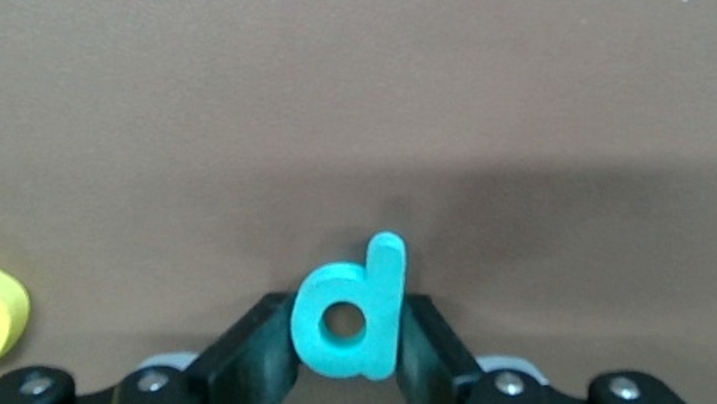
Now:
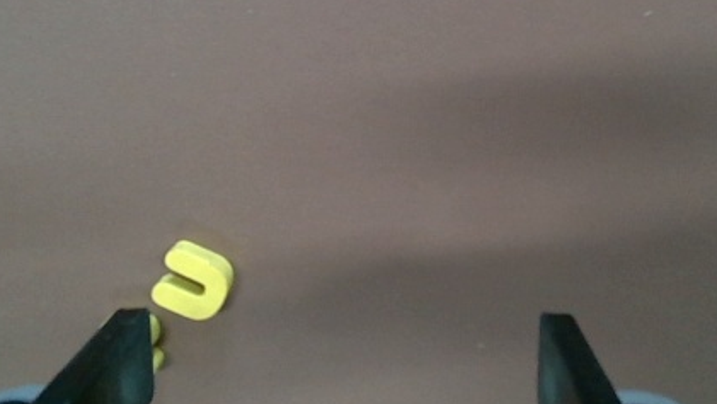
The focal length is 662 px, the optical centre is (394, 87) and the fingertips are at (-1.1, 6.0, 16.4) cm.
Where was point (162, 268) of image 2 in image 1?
out of view
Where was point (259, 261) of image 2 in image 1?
[72, 296]
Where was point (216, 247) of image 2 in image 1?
[9, 264]
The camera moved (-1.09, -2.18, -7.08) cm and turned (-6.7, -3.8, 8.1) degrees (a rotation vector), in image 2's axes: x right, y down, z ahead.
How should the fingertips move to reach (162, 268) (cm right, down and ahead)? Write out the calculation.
In image 1: out of view, so can't triangulate
Estimated depth ≈ 23.7 cm
Right of the camera = (x − centre x) × depth / focal length = (162 − 394) × 23.7 / 662 = -8.3 cm
Down from the camera = (y − centre y) × depth / focal length = (268 − 87) × 23.7 / 662 = 6.5 cm
From the fingertips = (right, down, depth) − fingertips = (-8.3, 6.5, 23.7) − (-1.1, 6.0, 16.4) = (-7.2, 0.5, 7.3) cm
Is that point where the fingertips would close? no
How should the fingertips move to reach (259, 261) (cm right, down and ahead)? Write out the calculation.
In image 1: (72, 296)
Lens distortion: small
With the camera's turn undone = (72, 296) rotated by (6.7, 3.8, -8.1) degrees = (159, 247)
Parallax in x = 159 − 259 = -100 px
Pixels from centre = 159 − 394 = -235 px
Depth = (focal length × move right − pixels from centre × move ahead) / parallax = (662 × (-1.09) − (-235) × (-7.08)) / (-100) = (-721.58 − 1663.8) / (-100) = -2385.38 / (-100) = 23.9 cm
Right of the camera = (x − centre x) × depth / focal length = (259 − 394) × 23.9 / 662 = -4.9 cm
Down from the camera = (y − centre y) × depth / focal length = (261 − 87) × 23.9 / 662 = 6.3 cm
From the fingertips = (right, down, depth) − fingertips = (-4.9, 6.3, 23.9) − (-1.1, 6.0, 16.4) = (-3.8, 0.3, 7.5) cm
Is that point where the fingertips would close? no
